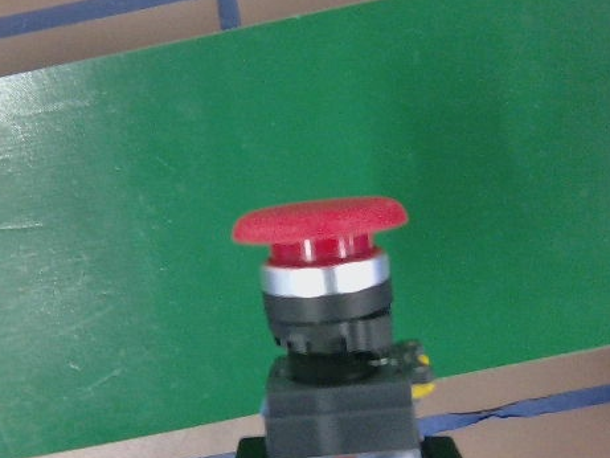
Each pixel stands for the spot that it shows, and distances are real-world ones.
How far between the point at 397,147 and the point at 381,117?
0.043ft

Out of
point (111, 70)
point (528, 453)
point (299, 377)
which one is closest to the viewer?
point (299, 377)

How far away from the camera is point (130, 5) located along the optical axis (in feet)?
0.999

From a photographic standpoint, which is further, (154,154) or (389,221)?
(154,154)

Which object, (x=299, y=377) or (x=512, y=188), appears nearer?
(x=299, y=377)

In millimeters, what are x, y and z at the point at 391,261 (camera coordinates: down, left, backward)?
(13, -34, -242)

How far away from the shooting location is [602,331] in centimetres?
24.2

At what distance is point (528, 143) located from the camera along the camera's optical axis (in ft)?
0.783

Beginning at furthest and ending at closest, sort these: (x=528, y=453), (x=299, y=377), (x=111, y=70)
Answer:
1. (x=528, y=453)
2. (x=111, y=70)
3. (x=299, y=377)

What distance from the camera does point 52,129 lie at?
23.9cm

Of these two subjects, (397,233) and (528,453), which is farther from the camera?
(528,453)

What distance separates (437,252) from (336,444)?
12.1cm

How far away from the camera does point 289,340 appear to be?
146 millimetres

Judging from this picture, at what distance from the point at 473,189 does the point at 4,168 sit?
0.183 meters

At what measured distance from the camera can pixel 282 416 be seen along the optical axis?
139 mm

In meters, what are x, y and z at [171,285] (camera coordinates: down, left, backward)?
(0.022, 0.053, -0.243)

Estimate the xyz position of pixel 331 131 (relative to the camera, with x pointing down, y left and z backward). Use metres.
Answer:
(-0.038, -0.010, -0.239)

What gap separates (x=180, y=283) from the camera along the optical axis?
0.798ft

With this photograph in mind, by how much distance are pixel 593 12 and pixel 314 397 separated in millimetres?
187

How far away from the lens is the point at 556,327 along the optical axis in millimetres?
242

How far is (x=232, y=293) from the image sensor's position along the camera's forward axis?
0.243 m

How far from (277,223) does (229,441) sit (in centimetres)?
21.5

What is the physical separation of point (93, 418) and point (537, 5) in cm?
23.6
